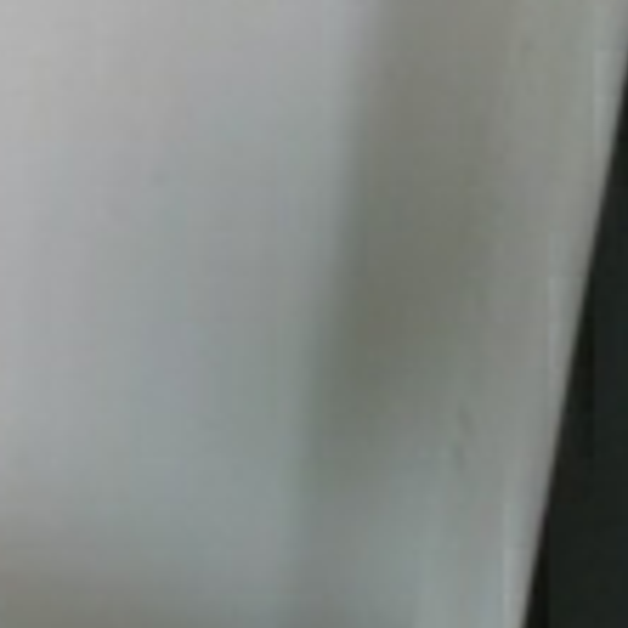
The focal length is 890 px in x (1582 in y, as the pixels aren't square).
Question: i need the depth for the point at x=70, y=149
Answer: Roughly 20.0 cm

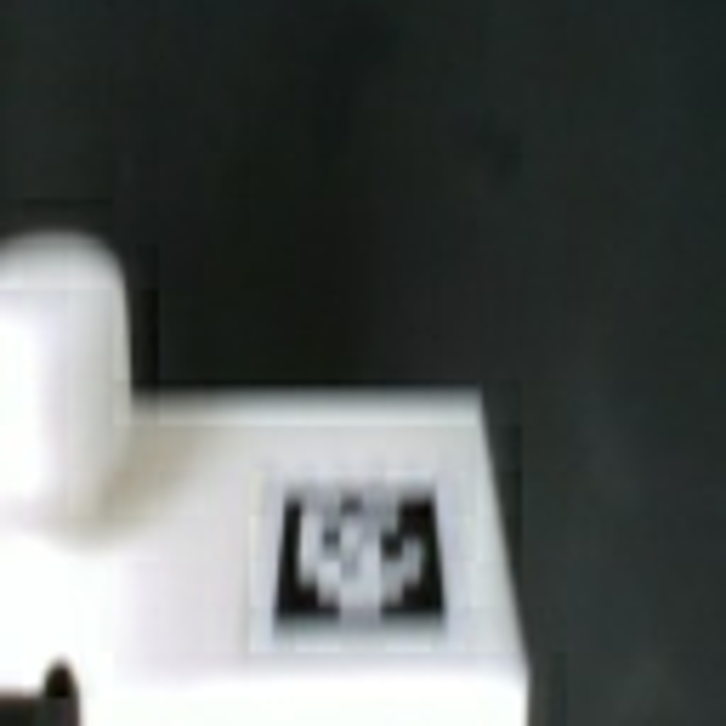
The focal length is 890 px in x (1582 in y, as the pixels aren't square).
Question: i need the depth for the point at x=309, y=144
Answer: Roughly 17.5 cm

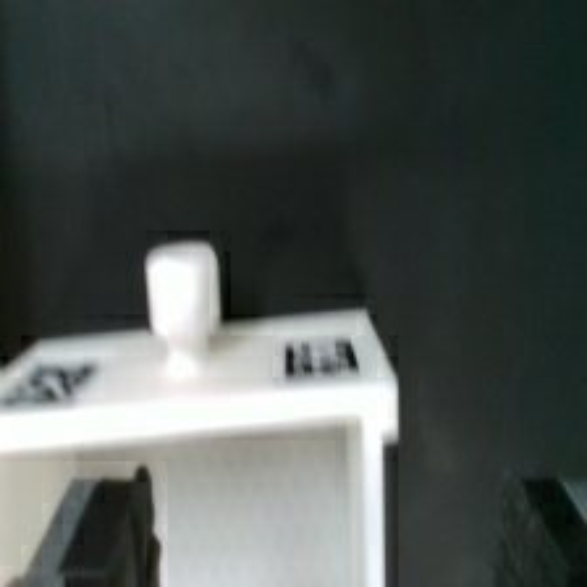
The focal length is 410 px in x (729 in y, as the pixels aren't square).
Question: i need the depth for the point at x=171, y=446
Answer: Roughly 14.7 cm

